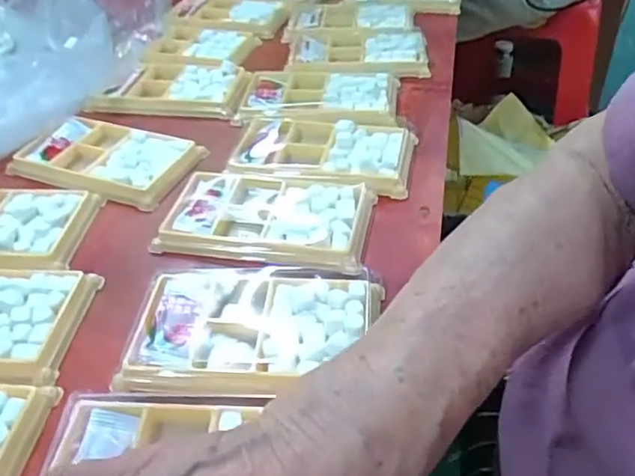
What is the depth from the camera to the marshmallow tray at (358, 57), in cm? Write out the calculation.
Opposite edges: (289, 54), (427, 54)
Physical span parallel to the image plane ≈ 13.6 cm
Span in pixels = 427 − 289 = 138 px
Focal length ≈ 580 px
Depth = focal length × physical span / span in pixels = 580 × 13.6 / 138 = 57.2 cm
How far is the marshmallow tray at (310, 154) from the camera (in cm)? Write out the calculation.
Opposite edges: (242, 137), (410, 166)
Physical span parallel to the image plane ≈ 13.1 cm
Span in pixels = √((410 − 242)² + (166 − 137)²) = 170 px
Depth = focal length × physical span / span in pixels = 580 × 13.1 / 170 = 44.7 cm
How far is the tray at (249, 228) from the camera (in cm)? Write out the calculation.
Opposite edges: (170, 211), (367, 228)
Physical span parallel to the image plane ≈ 13.3 cm
Span in pixels = √((367 − 170)² + (228 − 211)²) = 198 px
Depth = focal length × physical span / span in pixels = 580 × 13.3 / 198 = 39.0 cm
